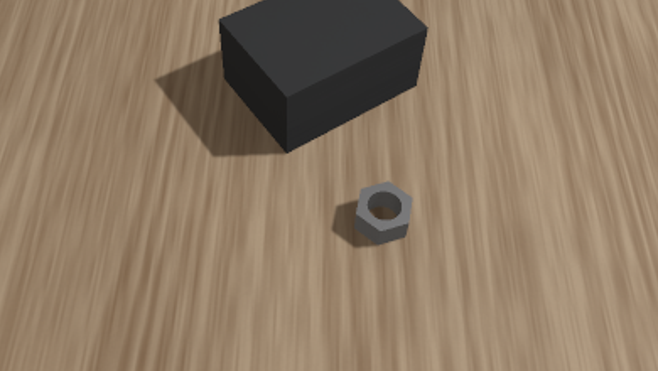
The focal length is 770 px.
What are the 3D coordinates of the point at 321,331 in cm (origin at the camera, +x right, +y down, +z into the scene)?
(-0.2, 3.3, 17.3)

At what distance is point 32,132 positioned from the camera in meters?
0.202

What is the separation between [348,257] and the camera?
184 millimetres

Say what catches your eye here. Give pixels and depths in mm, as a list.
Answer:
- nut [383, 199]: 191 mm
- block [321, 53]: 192 mm

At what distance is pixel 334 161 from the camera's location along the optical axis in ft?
0.659

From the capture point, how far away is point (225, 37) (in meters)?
0.199

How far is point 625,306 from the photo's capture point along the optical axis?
7.10 inches

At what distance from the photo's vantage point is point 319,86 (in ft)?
0.618

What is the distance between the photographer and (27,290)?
0.176 m

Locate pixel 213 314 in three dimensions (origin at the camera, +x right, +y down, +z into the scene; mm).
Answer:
(-26, 29, 174)

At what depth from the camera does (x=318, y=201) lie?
193 millimetres
